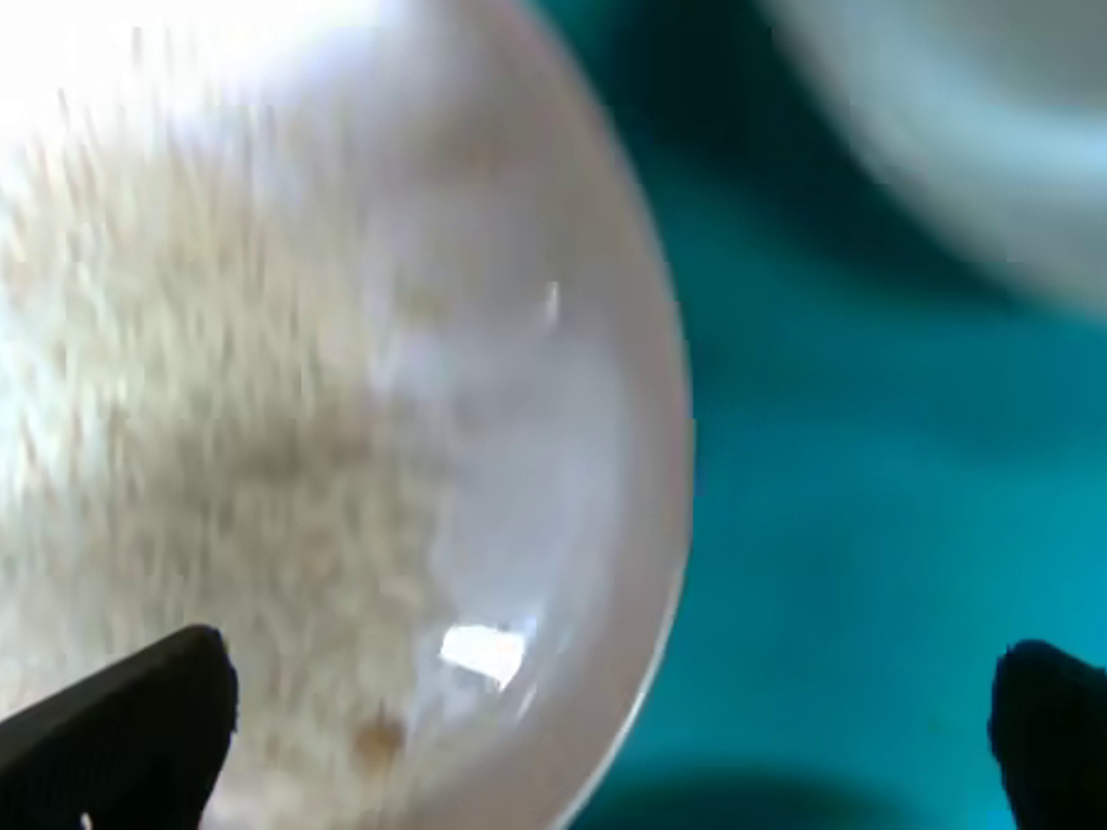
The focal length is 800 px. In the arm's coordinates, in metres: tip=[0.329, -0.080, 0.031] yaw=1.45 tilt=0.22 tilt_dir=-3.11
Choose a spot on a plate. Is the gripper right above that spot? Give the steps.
Plate: at (591, 439)
Spot straight below the gripper: (617, 548)
Error right in the image ≈ -0.004 m
Error up in the image ≈ 0.019 m
Image right, in the arm's axes = (cos(yaw), sin(yaw)) = (cos(1.45), sin(1.45)) = (0.121, 0.993)
Image up, in the arm's axes = (-sin(yaw), cos(yaw)) = (-0.993, 0.121)
Move = error right × image right + error up × image up = -0.004 × (0.121, 0.993) + 0.019 × (-0.993, 0.121) = (-0.019, -0.002) m
New position = tip + move = (0.329, -0.080) + (-0.019, -0.002) = (0.310, -0.082) m
Length of the move = √((-0.019)² + (-0.002)²) = 0.019 m
Lined up (within 0.02 m)? 0.019 < 0.02, so yes
